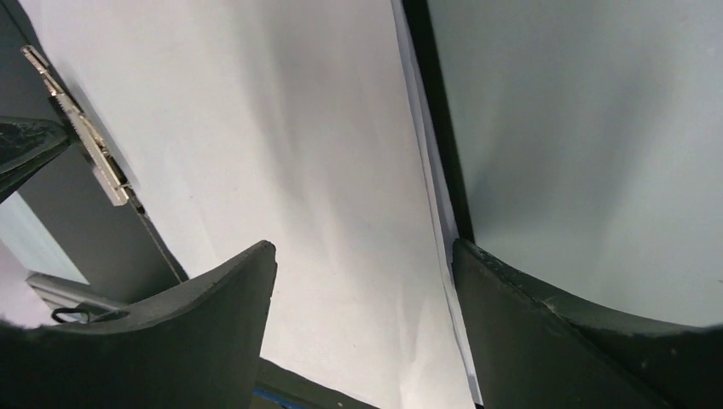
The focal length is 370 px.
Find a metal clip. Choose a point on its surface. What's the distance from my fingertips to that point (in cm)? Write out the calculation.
Where the fingertips would meet: at (363, 248), depth ≈ 14.9 cm
Metal clip: at (107, 172), depth ≈ 22.5 cm
Forward = object depth - fingertip depth = 22.5 - 14.9 = 7.6 cm
Right of the fingertips ≈ -15.9 cm
Down from the fingertips ≈ -3.8 cm
Straight-line distance = sqrt(forward^2 + right^2 + down^2) = sqrt(7.6^2 + (-15.9)^2 + (-3.8)^2) = 18.0 cm
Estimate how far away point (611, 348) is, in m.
0.05
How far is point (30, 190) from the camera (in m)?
0.38
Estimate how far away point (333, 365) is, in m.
0.25
